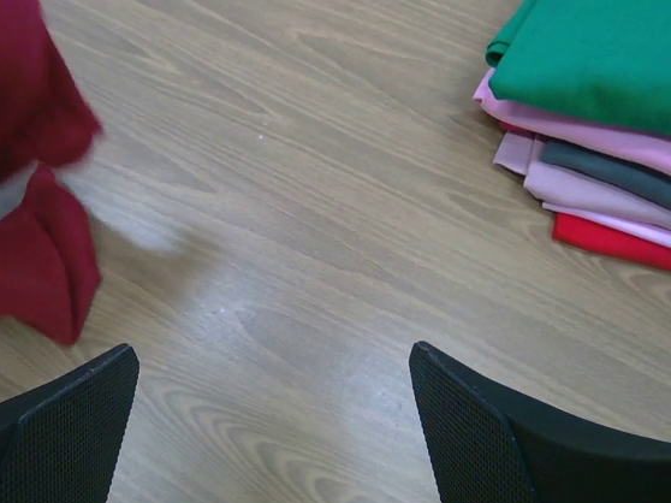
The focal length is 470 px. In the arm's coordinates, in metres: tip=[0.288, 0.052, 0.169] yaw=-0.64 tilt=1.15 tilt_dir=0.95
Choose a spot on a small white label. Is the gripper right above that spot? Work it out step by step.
Small white label: pixel (7, 194)
Where the gripper would land: (288, 389)
Error right in the image ≈ -0.201 m
Error up in the image ≈ 0.139 m
Image right, in the arm's axes = (cos(yaw), sin(yaw)) = (cos(-0.64), sin(-0.64)) = (0.802, -0.597)
Image up, in the arm's axes = (-sin(yaw), cos(yaw)) = (0.597, 0.802)
Move = error right · image right + error up · image up = -0.201 · (0.802, -0.597) + 0.139 · (0.597, 0.802) = (-0.078, 0.231) m
Goal = tip + move = (0.288, 0.052) + (-0.078, 0.231) = (0.210, 0.283) m
Distance to move = √((-0.078)² + 0.231²) = 0.244 m
Lined up (within 0.02 m)? 0.244 ≥ 0.02, so no
